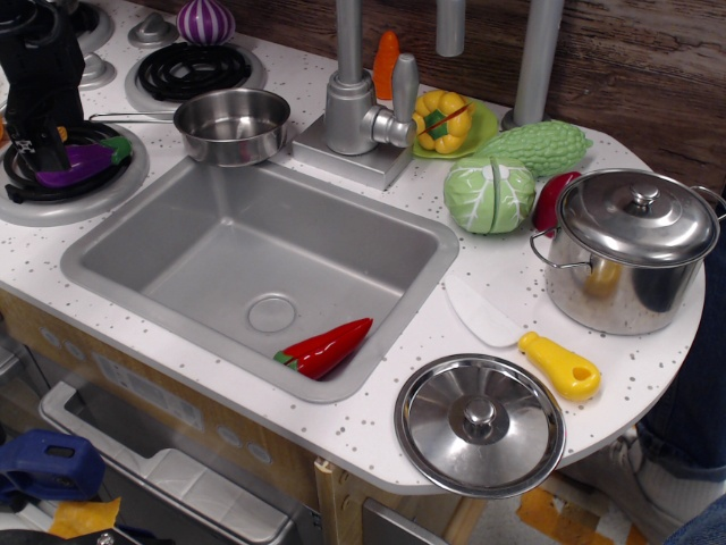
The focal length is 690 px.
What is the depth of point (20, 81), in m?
0.470
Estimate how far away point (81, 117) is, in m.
0.548
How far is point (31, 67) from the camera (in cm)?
46.3
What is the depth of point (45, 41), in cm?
44.9
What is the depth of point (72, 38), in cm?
47.0
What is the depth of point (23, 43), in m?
0.449
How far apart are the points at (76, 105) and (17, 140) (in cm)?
8.5
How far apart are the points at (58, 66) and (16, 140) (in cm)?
5.9
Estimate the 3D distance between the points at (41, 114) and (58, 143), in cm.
2.3
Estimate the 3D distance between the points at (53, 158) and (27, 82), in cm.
5.6
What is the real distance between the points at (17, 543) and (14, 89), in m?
0.326
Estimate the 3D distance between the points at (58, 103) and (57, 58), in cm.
8.4
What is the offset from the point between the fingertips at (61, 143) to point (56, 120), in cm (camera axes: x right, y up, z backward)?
-1.2, 2.1, -1.7
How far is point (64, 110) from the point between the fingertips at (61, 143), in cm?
3.0
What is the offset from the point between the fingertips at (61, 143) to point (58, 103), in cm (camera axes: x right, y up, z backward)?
-0.5, 3.2, -0.5
